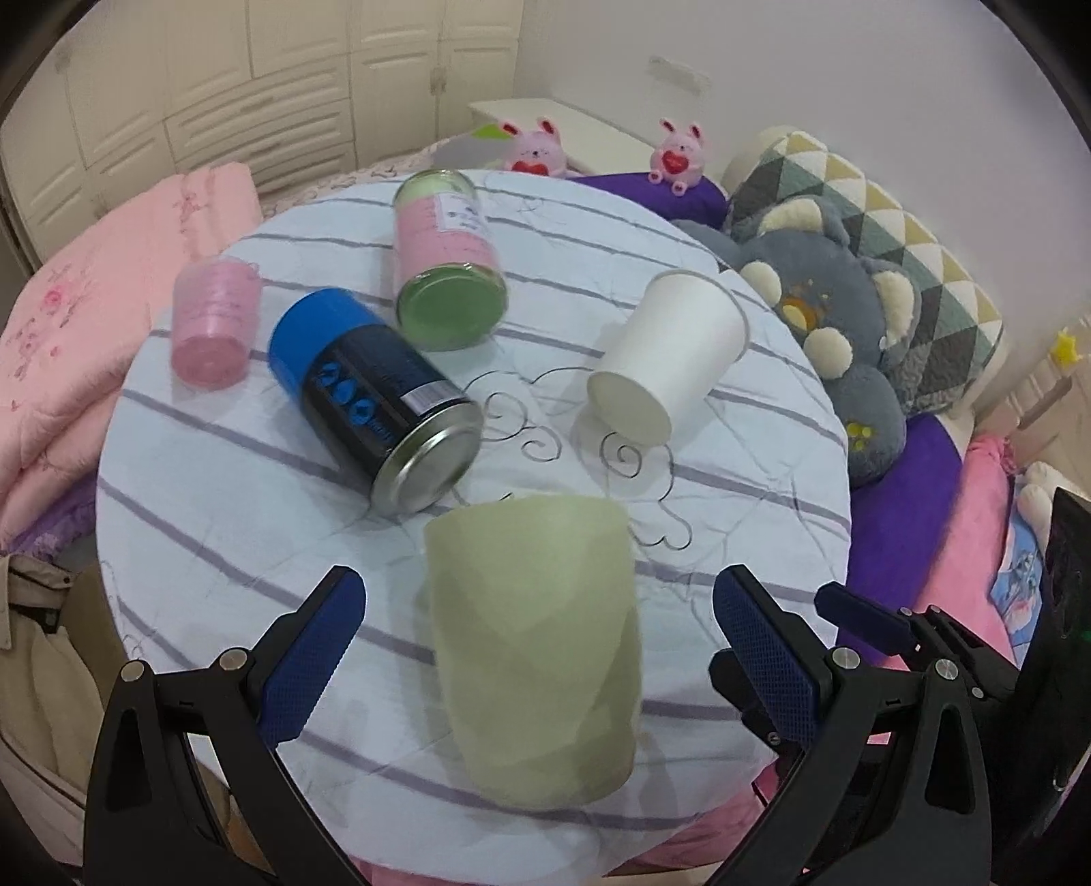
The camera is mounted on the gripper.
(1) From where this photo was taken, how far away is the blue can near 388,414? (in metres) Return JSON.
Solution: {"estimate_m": 0.154}
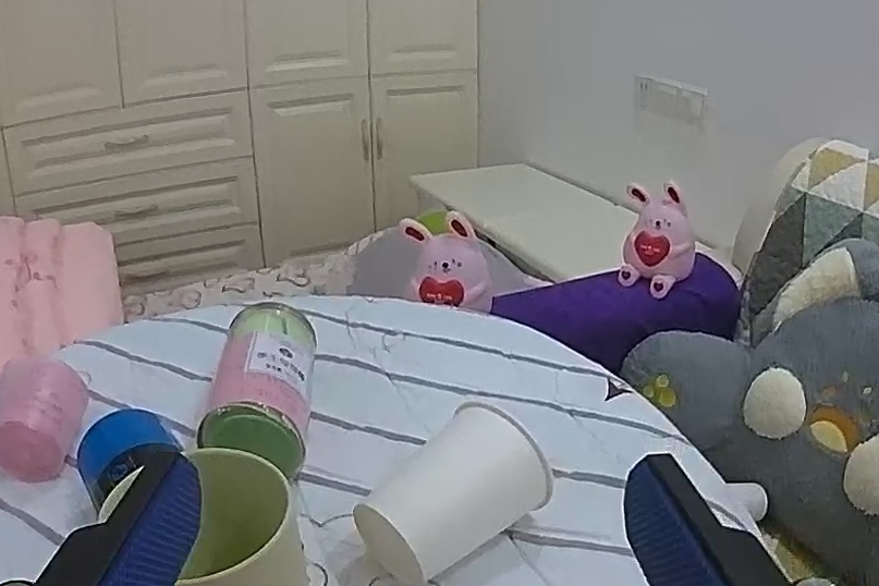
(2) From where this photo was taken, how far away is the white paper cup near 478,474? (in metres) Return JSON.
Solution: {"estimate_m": 0.324}
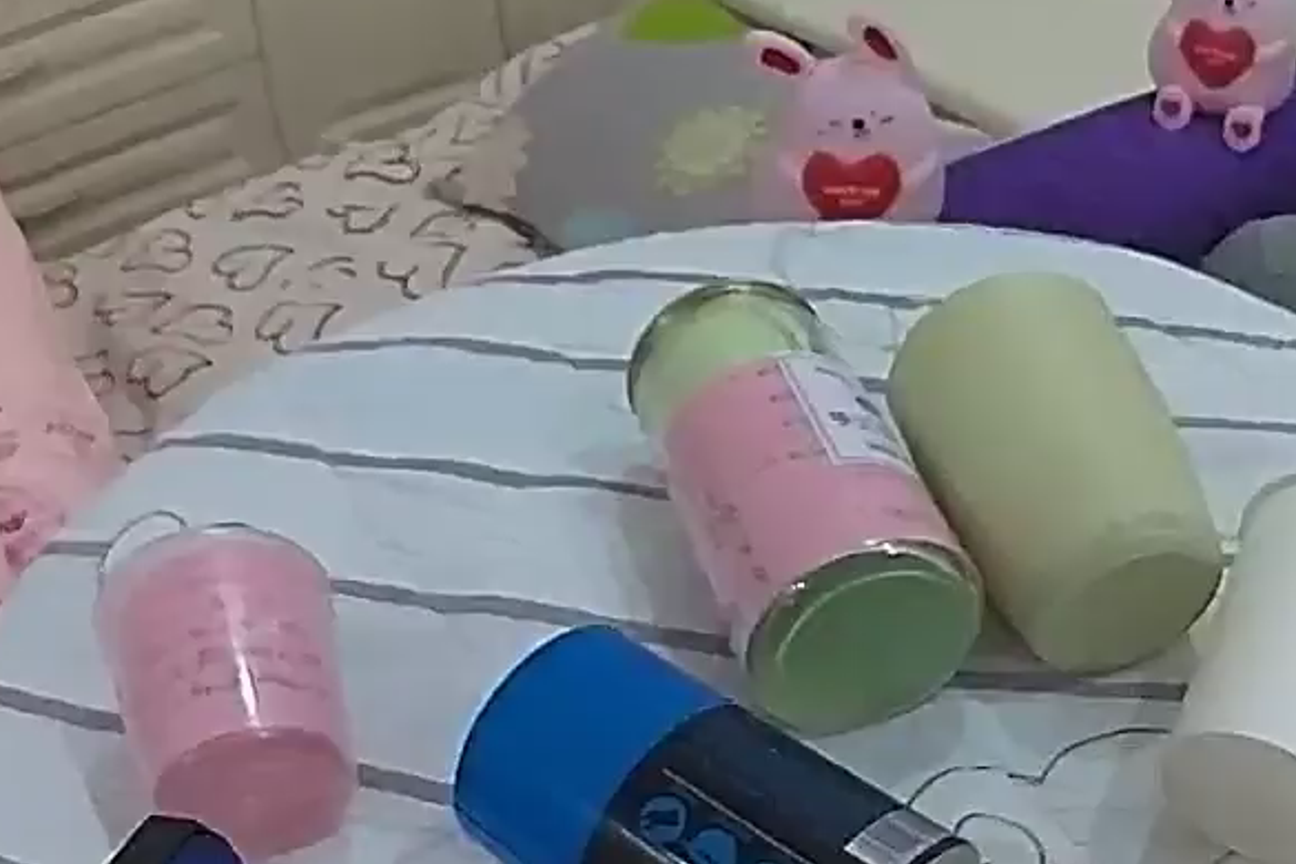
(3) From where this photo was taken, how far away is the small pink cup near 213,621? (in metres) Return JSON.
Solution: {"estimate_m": 0.321}
